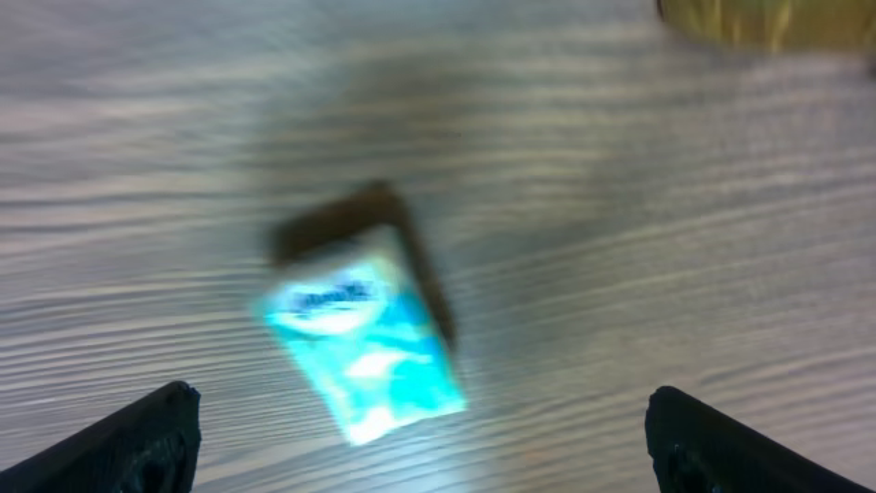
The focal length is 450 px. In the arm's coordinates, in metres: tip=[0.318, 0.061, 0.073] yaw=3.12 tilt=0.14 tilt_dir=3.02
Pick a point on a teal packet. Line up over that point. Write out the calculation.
Teal packet: pixel (345, 312)
Where the gripper would land: (410, 270)
Error right in the image ≈ -0.023 m
Error up in the image ≈ -0.012 m
Image right, in the arm's axes = (cos(yaw), sin(yaw)) = (cos(3.12), sin(3.12)) = (-1.000, 0.022)
Image up, in the arm's axes = (-sin(yaw), cos(yaw)) = (-0.022, -1.000)
Move = error right · image right + error up · image up = -0.023 · (-1.000, 0.022) + (-0.012) · (-0.022, -1.000) = (0.023, 0.011) m
New position = tip + move = (0.318, 0.061) + (0.023, 0.011) = (0.341, 0.072) m
Distance to move = √(0.023² + 0.011²) = 0.025 m
Lined up before the move (within 0.02 m)? 0.025 ≥ 0.02, so no
